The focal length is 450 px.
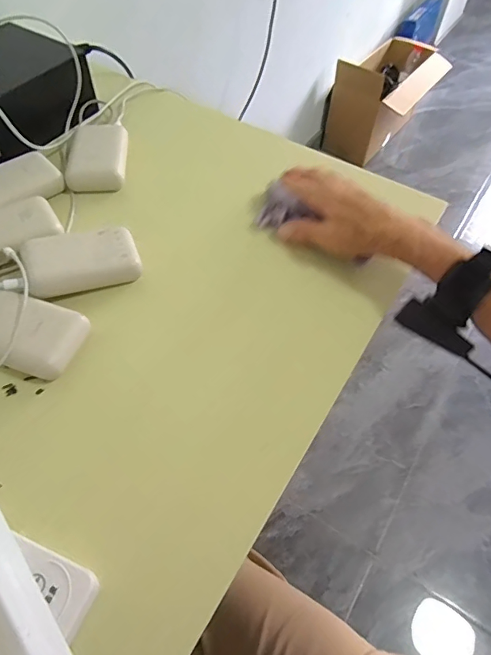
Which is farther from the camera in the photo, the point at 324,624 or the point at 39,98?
the point at 39,98

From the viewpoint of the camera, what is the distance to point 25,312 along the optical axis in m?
0.384

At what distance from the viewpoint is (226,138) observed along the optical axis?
0.567 meters

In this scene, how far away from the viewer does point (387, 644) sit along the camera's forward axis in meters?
0.911

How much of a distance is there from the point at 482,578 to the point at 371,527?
0.802 ft

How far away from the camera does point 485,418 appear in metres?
1.119

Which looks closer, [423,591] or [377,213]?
[377,213]

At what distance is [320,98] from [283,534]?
60.76 inches

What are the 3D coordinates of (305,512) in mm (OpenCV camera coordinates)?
(138, 429, 1042)

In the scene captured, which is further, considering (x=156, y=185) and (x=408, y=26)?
(x=408, y=26)

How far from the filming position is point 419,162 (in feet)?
6.306

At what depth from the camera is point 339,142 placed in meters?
1.899

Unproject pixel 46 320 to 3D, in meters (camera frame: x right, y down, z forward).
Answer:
(-0.168, -0.006, 0.379)

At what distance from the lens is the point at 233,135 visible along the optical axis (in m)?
0.574

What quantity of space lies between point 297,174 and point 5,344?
0.338 metres

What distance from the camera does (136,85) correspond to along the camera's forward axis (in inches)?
25.14

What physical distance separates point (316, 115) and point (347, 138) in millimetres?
181

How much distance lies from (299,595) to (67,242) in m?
0.478

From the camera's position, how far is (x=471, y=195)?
1.680 m

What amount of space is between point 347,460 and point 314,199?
83.1 cm

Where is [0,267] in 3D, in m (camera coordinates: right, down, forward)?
(-0.237, -0.058, 0.433)

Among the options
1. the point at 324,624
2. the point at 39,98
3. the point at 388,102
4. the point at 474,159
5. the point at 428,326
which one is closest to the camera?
the point at 428,326

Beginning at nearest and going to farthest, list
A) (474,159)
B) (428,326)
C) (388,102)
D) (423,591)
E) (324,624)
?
(428,326), (324,624), (423,591), (388,102), (474,159)
